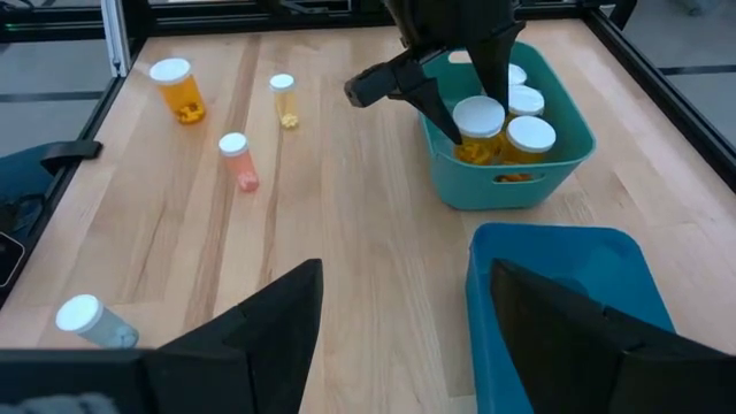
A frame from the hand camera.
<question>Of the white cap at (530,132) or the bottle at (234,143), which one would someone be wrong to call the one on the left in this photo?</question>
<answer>the white cap</answer>
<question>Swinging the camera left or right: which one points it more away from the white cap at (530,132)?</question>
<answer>left</answer>
